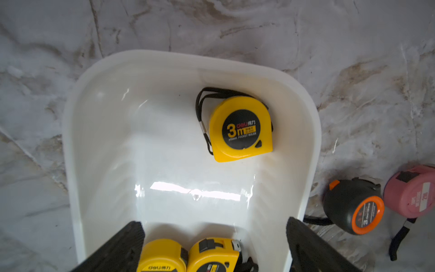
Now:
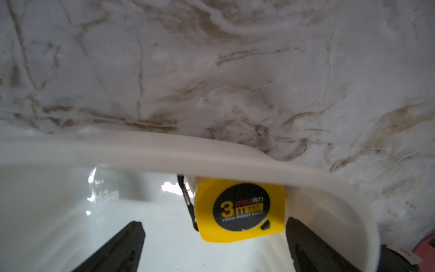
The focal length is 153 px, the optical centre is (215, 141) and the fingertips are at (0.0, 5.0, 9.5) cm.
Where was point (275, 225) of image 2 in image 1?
[265, 144]
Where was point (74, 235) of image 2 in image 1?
[126, 164]
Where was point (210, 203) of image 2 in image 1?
[220, 126]
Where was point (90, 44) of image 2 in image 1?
[138, 27]
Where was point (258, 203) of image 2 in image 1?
[252, 126]
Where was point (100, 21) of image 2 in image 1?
[145, 12]
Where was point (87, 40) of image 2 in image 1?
[137, 25]
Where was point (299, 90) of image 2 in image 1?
[277, 53]
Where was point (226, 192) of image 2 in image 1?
[230, 116]
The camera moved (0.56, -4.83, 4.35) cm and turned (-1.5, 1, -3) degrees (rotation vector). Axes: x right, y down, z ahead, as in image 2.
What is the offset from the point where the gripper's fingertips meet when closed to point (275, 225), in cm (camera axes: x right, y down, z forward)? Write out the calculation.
Same point in image 1: (265, 144)
Lens distortion: small
With the camera's turn undone = (265, 144) rotated by (1.5, -1, 3) degrees = (262, 143)
Disparity in y = 143 - 225 = -82 px
Pixels from centre = 143 - 141 = 2 px
Depth = (focal length × move down - pixels from centre × move ahead) / disparity = (153 × (-4.83) - 2 × 4.35) / (-82) = (-738.99 - 8.7) / (-82) = -747.69 / (-82) = 9.1 cm
Right of the camera ≈ 3.6 cm
Down from the camera ≈ 4.7 cm
From the fingertips = (right, down, depth) - fingertips = (3.6, 4.7, 9.1) - (0.0, 5.0, 9.5) = (3.6, -0.3, -0.4) cm
Is that point where the fingertips would close? maybe
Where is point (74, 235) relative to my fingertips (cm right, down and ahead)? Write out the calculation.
Same point in image 1: (126, 164)
Lens distortion: small
With the camera's turn undone = (126, 164) rotated by (1.5, -1, 3) degrees = (122, 155)
Disparity in y = 155 - 235 = -80 px
Pixels from centre = 155 - 141 = 14 px
Depth = (focal length × move down - pixels from centre × move ahead) / disparity = (153 × (-4.83) - 14 × 4.35) / (-80) = (-738.99 - 60.9) / (-80) = -799.89 / (-80) = 10.0 cm
Right of the camera ≈ -9.2 cm
Down from the camera ≈ 5.8 cm
From the fingertips = (right, down, depth) - fingertips = (-9.2, 5.8, 10.0) - (0.0, 5.0, 9.5) = (-9.2, 0.8, 0.5) cm
Is that point where the fingertips would close? no
